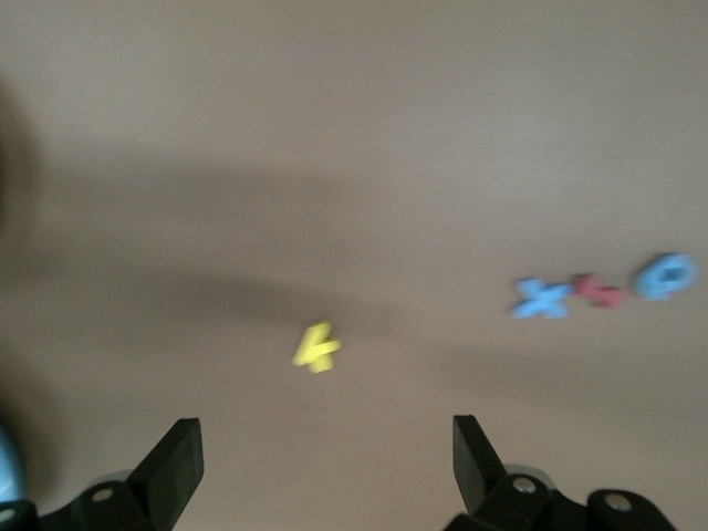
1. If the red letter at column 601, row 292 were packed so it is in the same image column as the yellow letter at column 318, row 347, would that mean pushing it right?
no
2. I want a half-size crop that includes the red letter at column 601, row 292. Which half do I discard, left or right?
left
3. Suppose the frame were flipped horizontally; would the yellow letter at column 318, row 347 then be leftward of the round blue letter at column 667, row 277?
no
